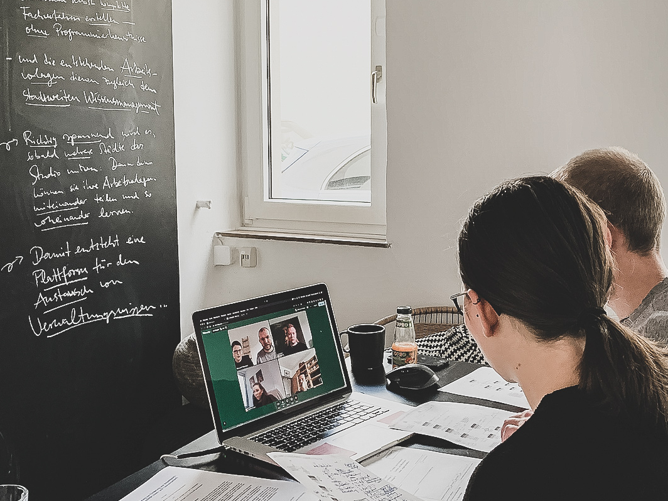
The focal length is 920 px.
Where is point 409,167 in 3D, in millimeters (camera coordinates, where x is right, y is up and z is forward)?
(299, 326, 3660)

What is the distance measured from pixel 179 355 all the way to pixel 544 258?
256cm

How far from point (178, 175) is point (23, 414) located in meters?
1.26

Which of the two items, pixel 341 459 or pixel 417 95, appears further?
pixel 417 95

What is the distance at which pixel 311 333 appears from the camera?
6.81 ft

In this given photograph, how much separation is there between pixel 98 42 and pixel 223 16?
963 millimetres

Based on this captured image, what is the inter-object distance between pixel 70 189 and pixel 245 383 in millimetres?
1422

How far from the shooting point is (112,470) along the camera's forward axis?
3295 mm

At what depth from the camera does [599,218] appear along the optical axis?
45.3 inches

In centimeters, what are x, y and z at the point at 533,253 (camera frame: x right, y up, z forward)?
(24, 0, 111)

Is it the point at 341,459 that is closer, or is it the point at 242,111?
the point at 341,459

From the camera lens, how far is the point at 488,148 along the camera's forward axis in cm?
351

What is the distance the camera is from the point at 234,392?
1866 mm

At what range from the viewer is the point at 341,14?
3959mm

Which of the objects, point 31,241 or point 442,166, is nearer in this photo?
point 31,241

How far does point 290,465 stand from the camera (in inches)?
60.8

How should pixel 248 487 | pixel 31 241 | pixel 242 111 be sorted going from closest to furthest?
pixel 248 487 < pixel 31 241 < pixel 242 111

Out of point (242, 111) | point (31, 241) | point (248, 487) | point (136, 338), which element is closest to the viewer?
point (248, 487)

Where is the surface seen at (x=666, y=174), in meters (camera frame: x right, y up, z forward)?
(1.16, 0.26, 3.23)

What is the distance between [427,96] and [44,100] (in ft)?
4.73

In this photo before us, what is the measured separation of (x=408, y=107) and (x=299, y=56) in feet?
2.23

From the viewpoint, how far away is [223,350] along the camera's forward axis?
187cm

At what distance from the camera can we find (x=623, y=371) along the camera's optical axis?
41.4 inches
